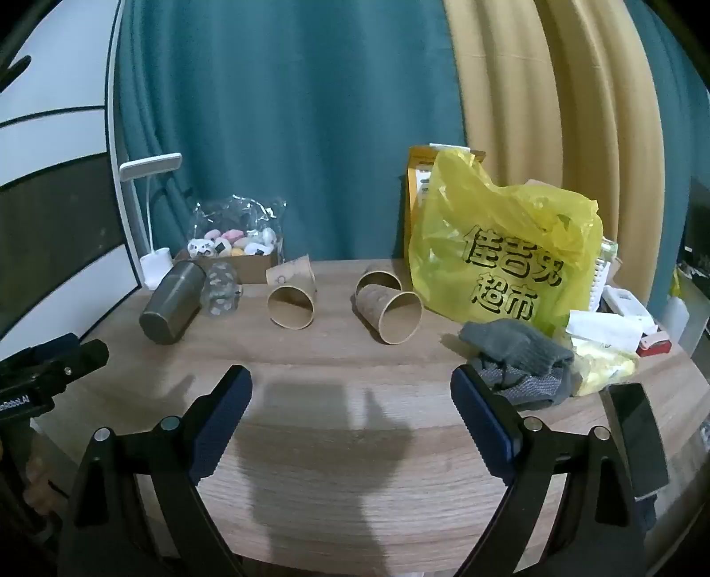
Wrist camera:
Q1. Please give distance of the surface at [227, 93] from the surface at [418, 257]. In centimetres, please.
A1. about 57.2 centimetres

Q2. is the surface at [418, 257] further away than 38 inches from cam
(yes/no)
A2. no

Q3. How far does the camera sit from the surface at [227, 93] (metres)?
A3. about 0.470 metres

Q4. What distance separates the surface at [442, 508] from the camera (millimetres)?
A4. about 174 millimetres

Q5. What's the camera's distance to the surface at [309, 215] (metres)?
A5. about 0.653 metres

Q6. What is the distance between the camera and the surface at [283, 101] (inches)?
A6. about 19.7 inches

